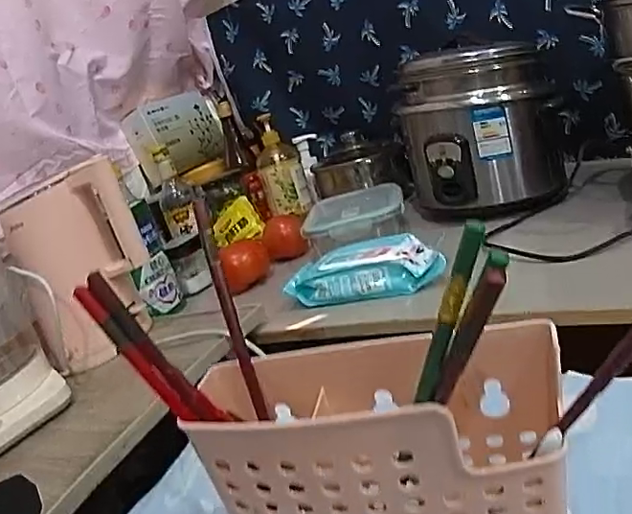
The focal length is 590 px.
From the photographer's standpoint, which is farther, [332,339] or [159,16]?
[159,16]

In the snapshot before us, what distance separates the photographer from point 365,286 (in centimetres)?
70.0

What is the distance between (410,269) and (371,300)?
0.060 metres

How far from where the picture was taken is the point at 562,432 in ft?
0.799

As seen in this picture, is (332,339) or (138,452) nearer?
(138,452)

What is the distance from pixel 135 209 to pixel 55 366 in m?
0.261

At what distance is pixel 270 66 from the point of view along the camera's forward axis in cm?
127.4

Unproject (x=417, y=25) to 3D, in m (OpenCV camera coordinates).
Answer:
(0.173, -0.457, 1.085)

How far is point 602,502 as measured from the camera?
318 millimetres

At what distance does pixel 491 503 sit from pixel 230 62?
1237 mm

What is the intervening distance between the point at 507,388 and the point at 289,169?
0.874 meters

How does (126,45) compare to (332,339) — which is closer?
(332,339)

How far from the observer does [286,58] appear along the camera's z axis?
125.0cm

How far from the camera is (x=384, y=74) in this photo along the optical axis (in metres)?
1.168

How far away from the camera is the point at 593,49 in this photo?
951 mm

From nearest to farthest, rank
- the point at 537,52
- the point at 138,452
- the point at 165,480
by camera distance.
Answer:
the point at 165,480
the point at 138,452
the point at 537,52

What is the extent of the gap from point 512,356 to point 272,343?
0.462 m

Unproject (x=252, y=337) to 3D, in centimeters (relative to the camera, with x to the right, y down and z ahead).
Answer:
(-7.8, 9.5, 72.4)

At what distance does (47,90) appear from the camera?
3.070 ft

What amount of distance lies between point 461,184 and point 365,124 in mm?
458

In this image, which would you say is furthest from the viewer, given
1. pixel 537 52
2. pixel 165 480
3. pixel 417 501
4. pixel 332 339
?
pixel 537 52

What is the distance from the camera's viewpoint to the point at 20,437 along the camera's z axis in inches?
23.42

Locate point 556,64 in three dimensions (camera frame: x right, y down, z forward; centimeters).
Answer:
(41.5, -37.6, 99.7)
